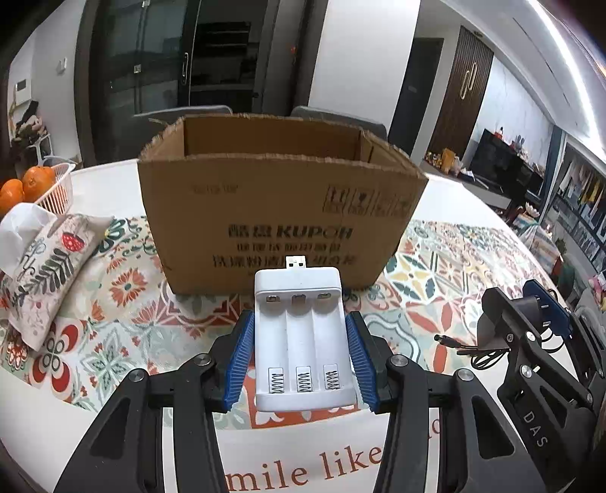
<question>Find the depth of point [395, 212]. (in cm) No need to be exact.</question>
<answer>Its depth is about 19 cm.</answer>
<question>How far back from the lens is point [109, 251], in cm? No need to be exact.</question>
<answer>Roughly 24 cm from the viewpoint.</answer>
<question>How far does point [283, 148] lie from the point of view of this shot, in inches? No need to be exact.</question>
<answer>10 in, roughly.</answer>
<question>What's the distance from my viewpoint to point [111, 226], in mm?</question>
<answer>I'd say 277 mm.</answer>
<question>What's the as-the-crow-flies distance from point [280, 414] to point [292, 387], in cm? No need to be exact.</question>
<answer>Roughly 9 cm.</answer>
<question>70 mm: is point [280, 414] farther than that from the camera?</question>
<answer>yes</answer>
